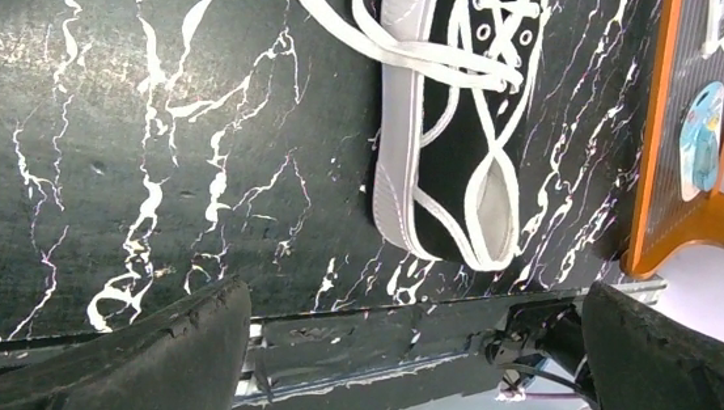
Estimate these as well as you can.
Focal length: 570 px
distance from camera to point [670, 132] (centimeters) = 55
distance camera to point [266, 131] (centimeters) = 31
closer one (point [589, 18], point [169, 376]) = point [169, 376]
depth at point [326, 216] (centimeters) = 36
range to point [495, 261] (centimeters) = 34
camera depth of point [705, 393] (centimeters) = 8
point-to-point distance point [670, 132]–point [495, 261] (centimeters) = 33
